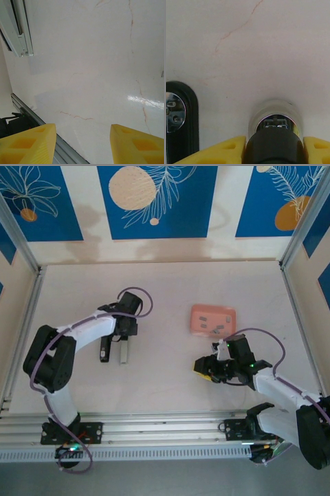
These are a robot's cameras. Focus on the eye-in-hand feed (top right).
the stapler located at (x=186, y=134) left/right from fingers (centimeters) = 6.1 left
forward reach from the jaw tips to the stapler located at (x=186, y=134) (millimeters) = 33
